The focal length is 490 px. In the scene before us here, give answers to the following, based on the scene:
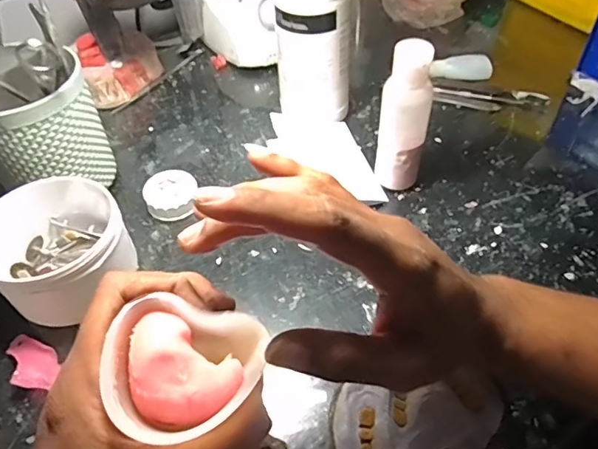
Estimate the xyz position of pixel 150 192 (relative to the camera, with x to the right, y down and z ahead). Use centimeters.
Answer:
(-12.2, -2.6, 41.1)

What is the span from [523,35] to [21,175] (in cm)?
59.0

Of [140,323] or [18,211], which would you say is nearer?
[140,323]

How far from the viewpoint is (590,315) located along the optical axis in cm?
25.4

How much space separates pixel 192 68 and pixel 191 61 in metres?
0.012

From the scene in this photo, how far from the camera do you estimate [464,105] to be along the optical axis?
49.9cm

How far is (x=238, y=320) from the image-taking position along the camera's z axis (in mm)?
209

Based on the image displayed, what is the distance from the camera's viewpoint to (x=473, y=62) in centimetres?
52.1

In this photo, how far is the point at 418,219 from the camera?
404 millimetres

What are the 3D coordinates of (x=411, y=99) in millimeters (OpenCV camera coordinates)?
(83, -92, 361)

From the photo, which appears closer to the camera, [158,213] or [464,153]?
[158,213]

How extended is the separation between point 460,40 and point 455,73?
24.1 cm

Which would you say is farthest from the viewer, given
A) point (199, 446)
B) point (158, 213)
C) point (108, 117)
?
point (108, 117)

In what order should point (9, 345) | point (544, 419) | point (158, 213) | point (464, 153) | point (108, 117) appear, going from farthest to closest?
point (108, 117) → point (464, 153) → point (158, 213) → point (9, 345) → point (544, 419)

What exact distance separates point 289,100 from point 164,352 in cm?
33.4

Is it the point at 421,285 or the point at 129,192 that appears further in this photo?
the point at 129,192

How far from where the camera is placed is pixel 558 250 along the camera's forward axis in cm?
37.7

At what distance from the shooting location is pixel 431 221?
0.401m

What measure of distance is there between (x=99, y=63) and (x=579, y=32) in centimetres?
53.9

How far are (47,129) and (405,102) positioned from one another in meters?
0.259

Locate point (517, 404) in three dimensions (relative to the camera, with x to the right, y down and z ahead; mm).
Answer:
(136, 112, 300)

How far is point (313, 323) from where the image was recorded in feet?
1.178

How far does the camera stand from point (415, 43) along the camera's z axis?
0.346 meters
